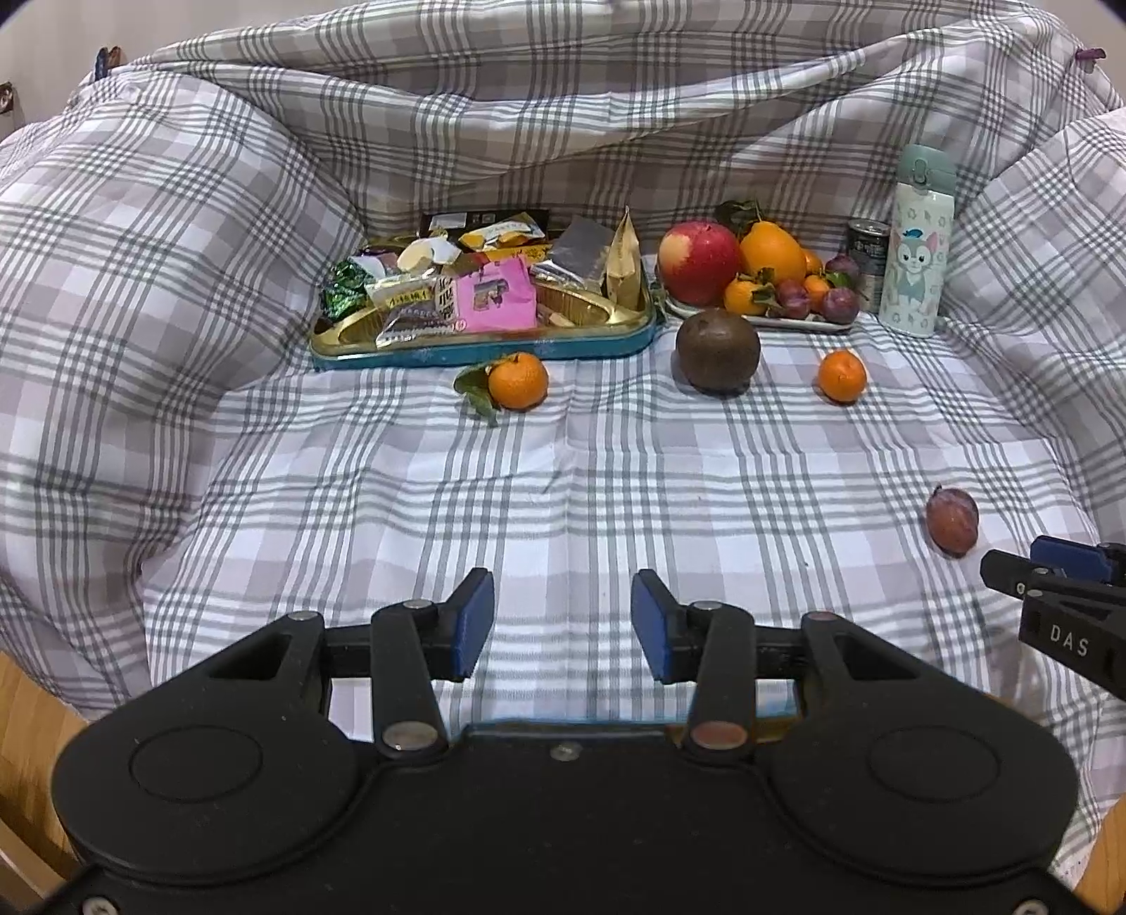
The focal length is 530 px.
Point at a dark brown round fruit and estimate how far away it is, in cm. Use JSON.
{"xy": [718, 349], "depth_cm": 35.4}
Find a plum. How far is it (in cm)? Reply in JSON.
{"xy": [952, 520], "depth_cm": 26.1}
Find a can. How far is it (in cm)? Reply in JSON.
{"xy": [868, 247], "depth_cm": 44.7}
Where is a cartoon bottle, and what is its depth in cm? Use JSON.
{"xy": [919, 240], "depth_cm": 38.4}
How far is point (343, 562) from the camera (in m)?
0.292
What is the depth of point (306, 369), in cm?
42.3
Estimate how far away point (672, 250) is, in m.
0.433
